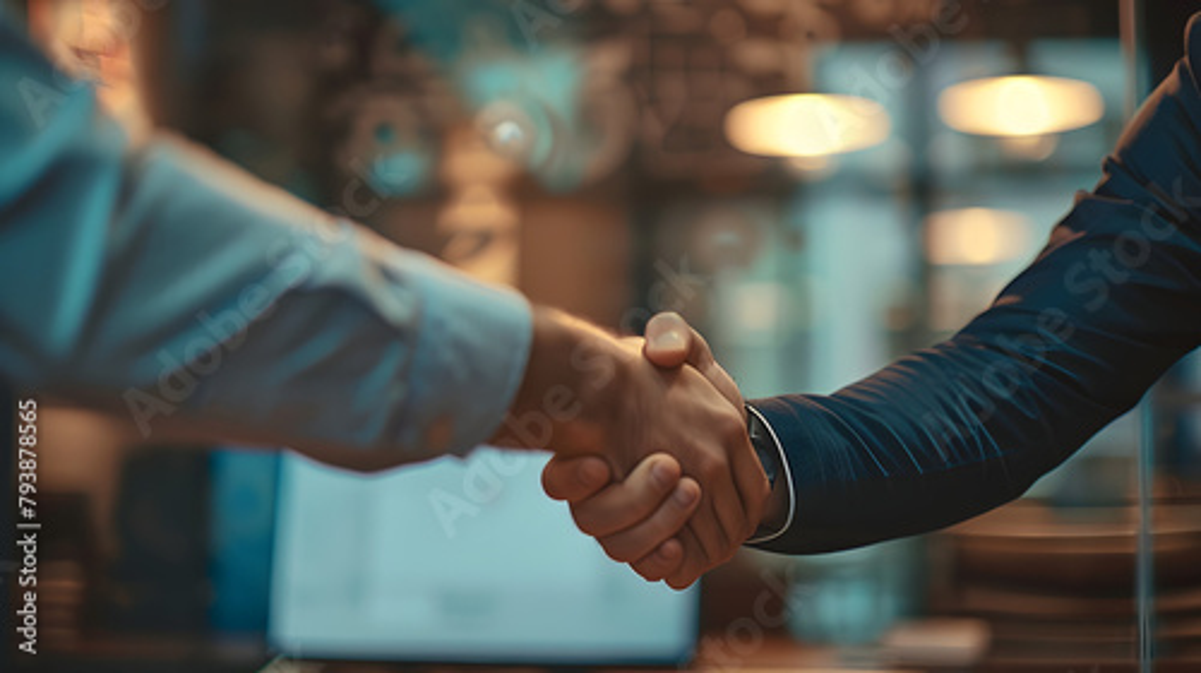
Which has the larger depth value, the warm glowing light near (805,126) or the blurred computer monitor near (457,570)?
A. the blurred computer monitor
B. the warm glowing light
B

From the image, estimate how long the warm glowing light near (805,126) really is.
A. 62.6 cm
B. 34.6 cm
B

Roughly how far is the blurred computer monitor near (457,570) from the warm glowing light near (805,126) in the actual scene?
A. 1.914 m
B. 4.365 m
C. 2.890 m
A

